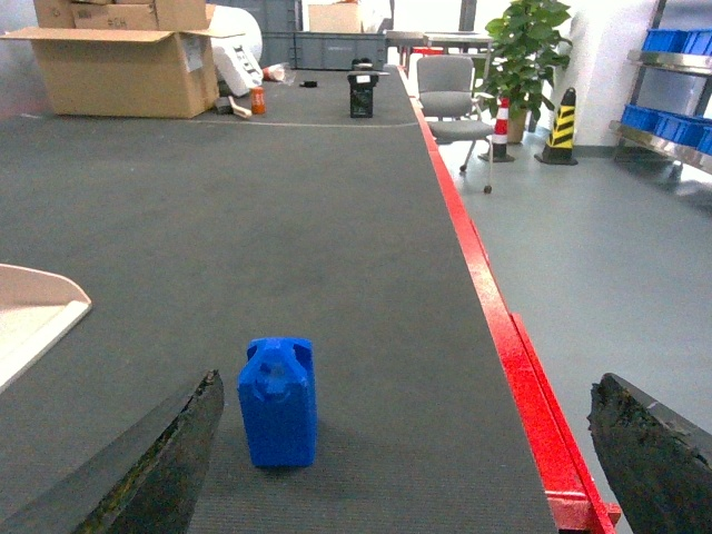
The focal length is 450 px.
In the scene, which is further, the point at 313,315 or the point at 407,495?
the point at 313,315

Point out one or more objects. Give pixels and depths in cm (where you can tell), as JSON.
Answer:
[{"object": "shelf", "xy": [673, 106]}, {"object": "red edge strip", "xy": [501, 335], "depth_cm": 47.2}]

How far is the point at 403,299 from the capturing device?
0.528 meters

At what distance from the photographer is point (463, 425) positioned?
358 mm

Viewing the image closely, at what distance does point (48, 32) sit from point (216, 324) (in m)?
1.310

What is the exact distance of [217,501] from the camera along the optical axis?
30.0 centimetres

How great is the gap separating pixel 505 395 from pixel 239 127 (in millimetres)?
1179

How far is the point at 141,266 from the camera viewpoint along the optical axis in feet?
1.934

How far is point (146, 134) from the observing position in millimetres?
1224

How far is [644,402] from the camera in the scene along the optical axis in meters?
0.086

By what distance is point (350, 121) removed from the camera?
1.402 m

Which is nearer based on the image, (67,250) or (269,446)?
(269,446)

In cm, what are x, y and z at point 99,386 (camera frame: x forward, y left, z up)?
(39.2, 23.3, -9.7)

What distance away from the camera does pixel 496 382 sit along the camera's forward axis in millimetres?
404

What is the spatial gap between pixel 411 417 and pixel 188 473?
0.301 meters

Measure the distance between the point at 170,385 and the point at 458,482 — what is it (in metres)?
0.256

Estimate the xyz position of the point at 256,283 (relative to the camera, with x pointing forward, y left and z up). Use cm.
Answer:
(55.8, 13.3, -0.8)

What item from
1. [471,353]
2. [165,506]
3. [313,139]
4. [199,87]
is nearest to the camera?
[165,506]
